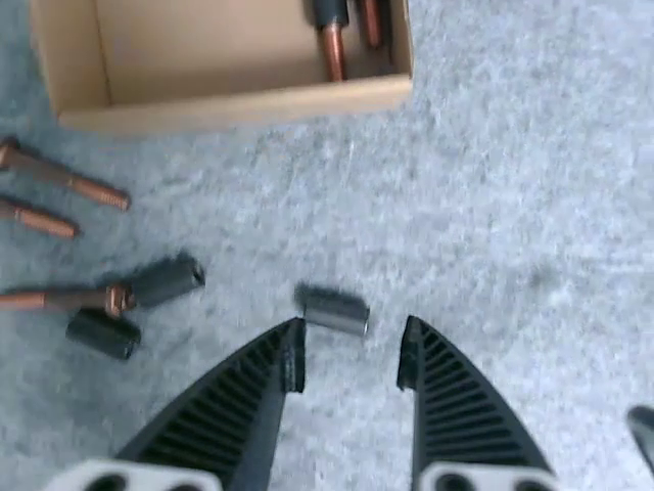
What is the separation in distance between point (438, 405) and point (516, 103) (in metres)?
0.194

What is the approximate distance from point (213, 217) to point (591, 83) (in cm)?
21.2

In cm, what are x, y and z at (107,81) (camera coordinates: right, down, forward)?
(-12.1, -8.6, 24.1)

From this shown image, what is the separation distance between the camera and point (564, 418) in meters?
0.262

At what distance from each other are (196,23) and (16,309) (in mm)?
187

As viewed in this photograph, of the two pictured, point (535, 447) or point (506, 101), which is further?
point (506, 101)

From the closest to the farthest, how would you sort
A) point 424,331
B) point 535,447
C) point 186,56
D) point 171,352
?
point 535,447 → point 424,331 → point 186,56 → point 171,352

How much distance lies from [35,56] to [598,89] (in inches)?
11.64

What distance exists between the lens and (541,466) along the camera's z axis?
0.081 meters

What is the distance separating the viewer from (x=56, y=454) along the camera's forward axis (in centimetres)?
27.1

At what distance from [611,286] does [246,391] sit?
0.231 metres

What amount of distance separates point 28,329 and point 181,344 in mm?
87

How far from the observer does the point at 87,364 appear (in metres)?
0.264

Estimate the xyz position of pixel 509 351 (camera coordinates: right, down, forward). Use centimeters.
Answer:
(9.5, 5.8, 25.7)

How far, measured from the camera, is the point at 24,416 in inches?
10.56

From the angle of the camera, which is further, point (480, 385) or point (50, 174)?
point (50, 174)

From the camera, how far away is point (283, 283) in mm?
256

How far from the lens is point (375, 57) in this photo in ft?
0.783

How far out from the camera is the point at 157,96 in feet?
0.796

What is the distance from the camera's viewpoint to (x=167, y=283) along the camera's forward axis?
24.4cm

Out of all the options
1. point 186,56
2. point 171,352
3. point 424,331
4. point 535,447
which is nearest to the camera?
point 535,447

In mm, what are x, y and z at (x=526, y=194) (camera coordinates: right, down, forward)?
(101, -27, 248)
